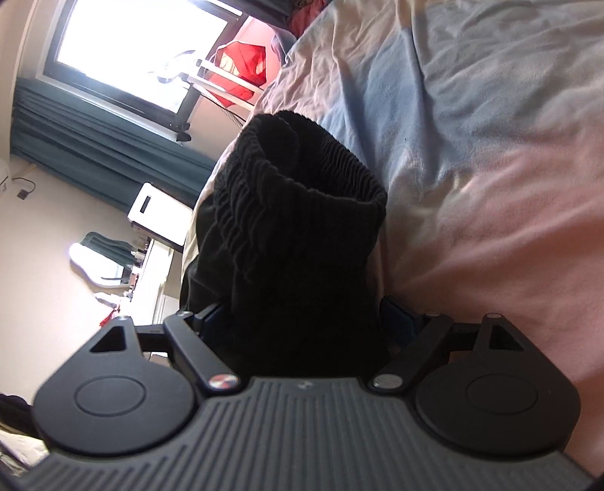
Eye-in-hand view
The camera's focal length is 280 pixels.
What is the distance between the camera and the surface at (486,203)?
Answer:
Its depth is about 12.8 cm.
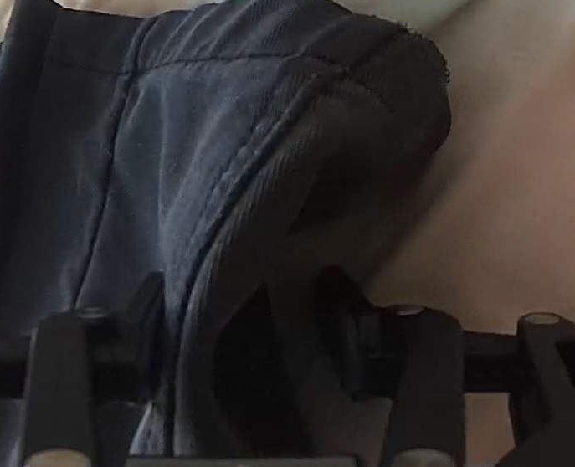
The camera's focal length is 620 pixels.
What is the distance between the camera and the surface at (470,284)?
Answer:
Its depth is about 13.9 cm.
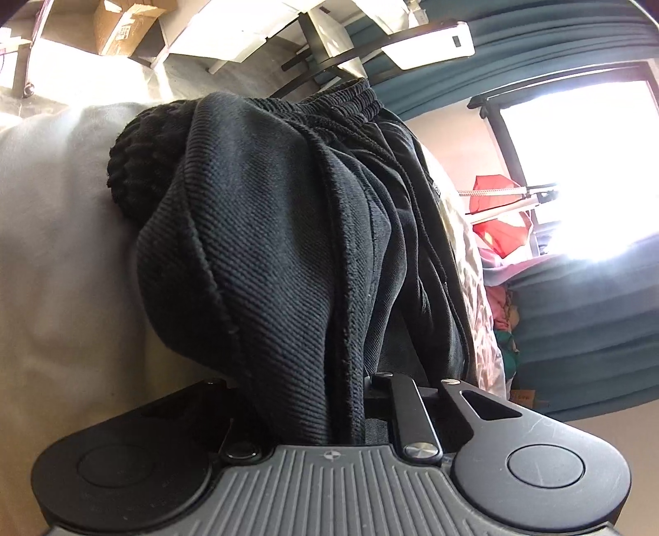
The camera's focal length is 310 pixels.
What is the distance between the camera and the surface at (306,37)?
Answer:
Its depth is about 99.7 cm.
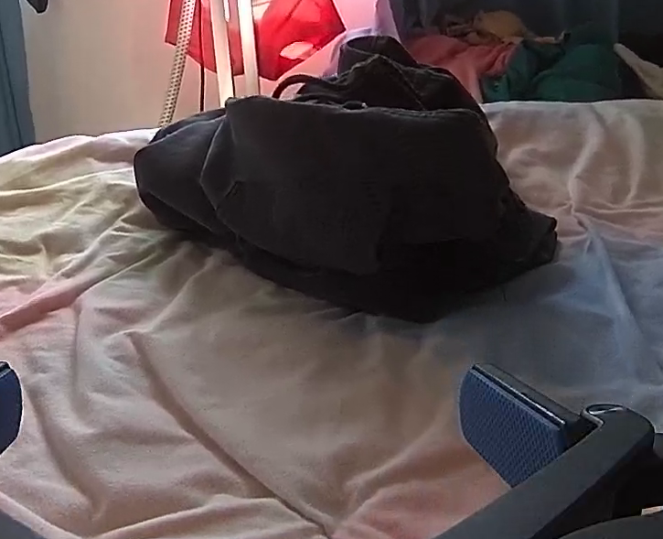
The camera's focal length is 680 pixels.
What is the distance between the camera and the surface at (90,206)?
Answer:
Its depth is about 58.6 cm.
